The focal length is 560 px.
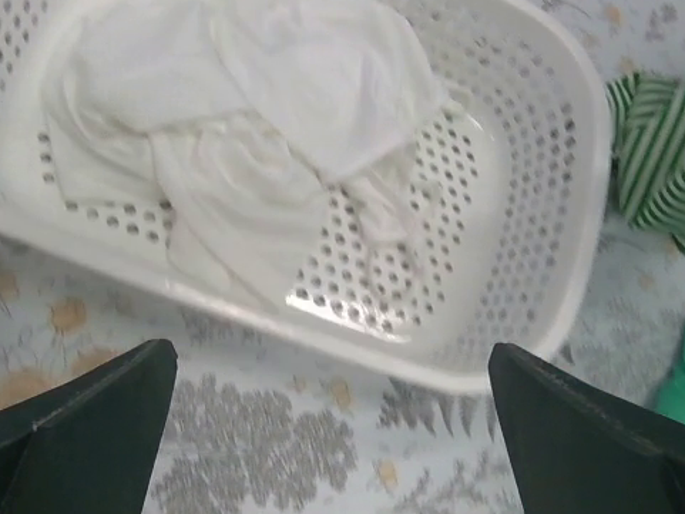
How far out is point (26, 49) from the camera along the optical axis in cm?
31.5

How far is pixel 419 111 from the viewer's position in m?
0.365

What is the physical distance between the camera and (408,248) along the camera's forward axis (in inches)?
14.79

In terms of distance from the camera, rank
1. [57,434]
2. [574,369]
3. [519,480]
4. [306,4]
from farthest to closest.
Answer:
[574,369]
[306,4]
[519,480]
[57,434]

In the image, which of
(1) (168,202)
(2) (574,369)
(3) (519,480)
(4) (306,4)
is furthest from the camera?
(2) (574,369)

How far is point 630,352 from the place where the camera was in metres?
0.416

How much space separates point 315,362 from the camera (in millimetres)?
346

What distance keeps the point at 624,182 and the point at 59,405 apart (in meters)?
0.401

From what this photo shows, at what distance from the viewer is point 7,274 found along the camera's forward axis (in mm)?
307

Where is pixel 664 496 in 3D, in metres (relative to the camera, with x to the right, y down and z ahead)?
(0.041, 0.031, 0.070)

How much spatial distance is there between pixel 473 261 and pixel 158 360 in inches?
11.36

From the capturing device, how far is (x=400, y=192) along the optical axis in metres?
0.377

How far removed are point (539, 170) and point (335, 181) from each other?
0.468 feet

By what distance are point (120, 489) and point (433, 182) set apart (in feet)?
1.058

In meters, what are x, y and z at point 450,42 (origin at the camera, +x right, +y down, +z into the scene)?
(0.073, -0.145, 0.385)

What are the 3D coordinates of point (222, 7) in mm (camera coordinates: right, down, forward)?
(-75, -157, 359)

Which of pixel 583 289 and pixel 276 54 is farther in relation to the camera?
pixel 276 54

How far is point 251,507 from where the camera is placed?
316 mm

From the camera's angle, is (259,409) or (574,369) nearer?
(259,409)

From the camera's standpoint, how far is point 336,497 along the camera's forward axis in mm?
331

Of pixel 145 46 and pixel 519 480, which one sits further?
pixel 145 46

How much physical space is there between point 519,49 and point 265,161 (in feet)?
0.601

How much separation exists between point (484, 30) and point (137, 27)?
21.7 cm
